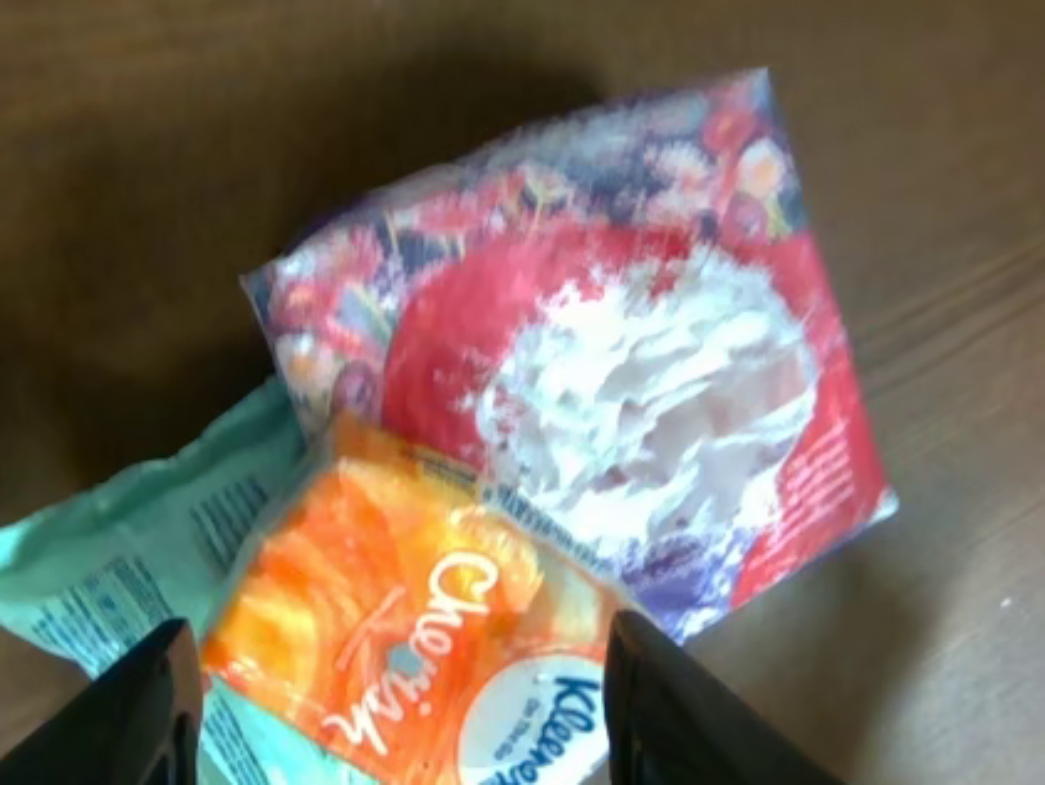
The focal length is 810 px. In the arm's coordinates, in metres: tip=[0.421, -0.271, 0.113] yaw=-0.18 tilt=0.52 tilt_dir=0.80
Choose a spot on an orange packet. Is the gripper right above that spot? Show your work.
Orange packet: pixel (409, 635)
Spot straight below the gripper: (319, 560)
Gap right in the picture: about 0.017 m
Gap up in the picture: about -0.014 m
Picture right, in the arm's axes = (cos(yaw), sin(yaw)) = (cos(-0.18), sin(-0.18)) = (0.984, -0.179)
Picture up, in the arm's axes = (-sin(yaw), cos(yaw)) = (0.179, 0.984)
Move = gap right * picture right + gap up * picture up = 0.017 * (0.984, -0.179) + (-0.014) * (0.179, 0.984) = (0.014, -0.017) m
New position = tip + move = (0.421, -0.271) + (0.014, -0.017) = (0.435, -0.288) m
Distance to move = sqrt(0.014^2 + (-0.017)^2) = 0.022 m
Lined up (within 0.02 m)? 0.022 >= 0.02, so no
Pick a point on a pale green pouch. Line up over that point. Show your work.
Pale green pouch: pixel (112, 563)
Spot straight below the gripper: (319, 560)
Gap right in the picture: about -0.035 m
Gap up in the picture: about -0.007 m
Picture right, in the arm's axes = (cos(yaw), sin(yaw)) = (cos(-0.18), sin(-0.18)) = (0.984, -0.179)
Picture up, in the arm's axes = (-sin(yaw), cos(yaw)) = (0.179, 0.984)
Move = gap right * picture right + gap up * picture up = -0.035 * (0.984, -0.179) + (-0.007) * (0.179, 0.984) = (-0.036, -0.001) m
New position = tip + move = (0.421, -0.271) + (-0.036, -0.001) = (0.385, -0.272) m
Distance to move = sqrt((-0.036)^2 + (-0.001)^2) = 0.036 m
Lined up already (within 0.02 m)? 0.036 >= 0.02, so no
